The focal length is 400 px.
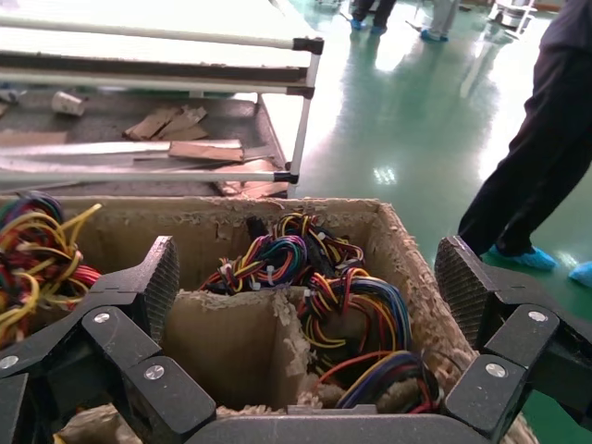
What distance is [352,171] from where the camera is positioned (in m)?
2.266

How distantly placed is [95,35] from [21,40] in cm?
16.0

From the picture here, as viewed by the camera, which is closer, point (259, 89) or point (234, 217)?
point (234, 217)

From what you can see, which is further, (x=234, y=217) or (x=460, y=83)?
(x=460, y=83)

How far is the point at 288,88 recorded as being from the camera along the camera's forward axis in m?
1.021

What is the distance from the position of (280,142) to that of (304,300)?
3.585 ft

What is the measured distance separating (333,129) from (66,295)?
246.7 centimetres

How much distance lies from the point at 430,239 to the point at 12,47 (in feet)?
5.589

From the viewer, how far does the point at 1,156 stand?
1141mm

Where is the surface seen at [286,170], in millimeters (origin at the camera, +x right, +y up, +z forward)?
(-31, 157, 1240)

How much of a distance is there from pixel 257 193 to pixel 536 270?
1388mm

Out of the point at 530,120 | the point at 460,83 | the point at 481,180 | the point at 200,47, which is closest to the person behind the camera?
the point at 200,47

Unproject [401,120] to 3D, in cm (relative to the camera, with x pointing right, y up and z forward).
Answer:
(74.0, 71.2, 287.4)

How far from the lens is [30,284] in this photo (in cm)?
22.1

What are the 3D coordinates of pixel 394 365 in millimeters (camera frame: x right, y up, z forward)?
(56, -82, 230)

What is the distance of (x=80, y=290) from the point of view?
26.9 cm

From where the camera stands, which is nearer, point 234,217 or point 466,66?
point 234,217

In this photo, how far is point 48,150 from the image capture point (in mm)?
1218

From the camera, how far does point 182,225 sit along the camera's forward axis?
333mm

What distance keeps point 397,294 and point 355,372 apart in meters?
0.058

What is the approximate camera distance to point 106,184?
1.149m

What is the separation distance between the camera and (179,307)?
27.8cm

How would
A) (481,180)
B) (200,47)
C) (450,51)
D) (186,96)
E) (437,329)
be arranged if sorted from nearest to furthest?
(437,329) < (200,47) < (186,96) < (481,180) < (450,51)
